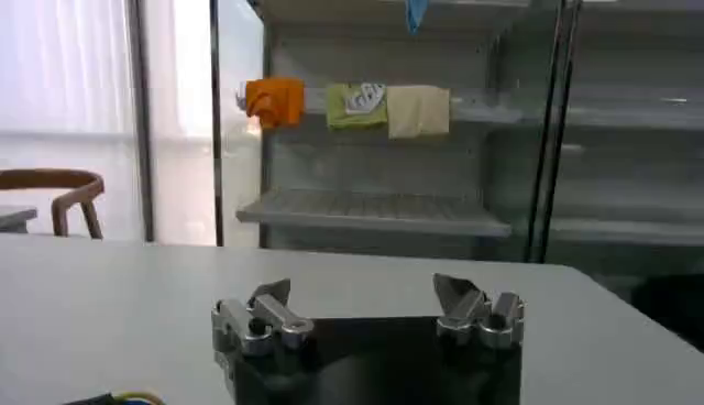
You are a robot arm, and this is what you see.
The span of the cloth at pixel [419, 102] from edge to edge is 19.0 cm.
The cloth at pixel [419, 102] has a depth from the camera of 112.0 cm.
